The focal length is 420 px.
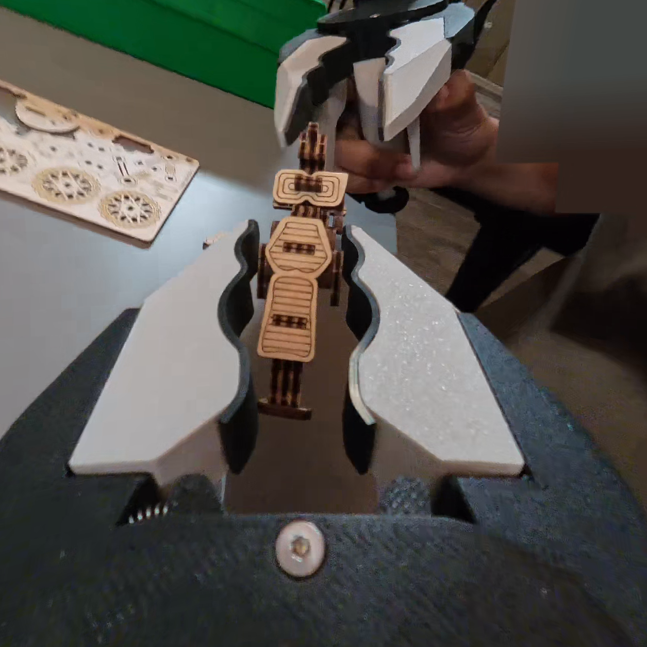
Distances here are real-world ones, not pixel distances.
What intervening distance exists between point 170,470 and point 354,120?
22.6 centimetres

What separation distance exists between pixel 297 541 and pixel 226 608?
0.035 ft

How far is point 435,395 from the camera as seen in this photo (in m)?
0.078

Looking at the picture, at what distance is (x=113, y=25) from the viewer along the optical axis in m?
0.308

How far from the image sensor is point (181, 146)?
0.940 ft

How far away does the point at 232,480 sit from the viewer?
0.179 metres

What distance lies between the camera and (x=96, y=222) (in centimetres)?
21.7

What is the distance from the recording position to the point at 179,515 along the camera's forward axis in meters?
0.059

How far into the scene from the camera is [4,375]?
0.164 m

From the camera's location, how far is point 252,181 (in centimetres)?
29.6

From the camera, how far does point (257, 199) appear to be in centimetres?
28.7

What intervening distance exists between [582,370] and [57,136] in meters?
0.338

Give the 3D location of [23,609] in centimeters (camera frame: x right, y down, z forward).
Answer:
(-3.3, 3.0, 4.9)

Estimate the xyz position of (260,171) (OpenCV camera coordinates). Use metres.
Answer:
(-0.050, -0.121, 0.308)

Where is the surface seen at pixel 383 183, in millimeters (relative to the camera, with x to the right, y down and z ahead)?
(37, -91, 256)

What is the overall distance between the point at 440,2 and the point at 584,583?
23.8 centimetres
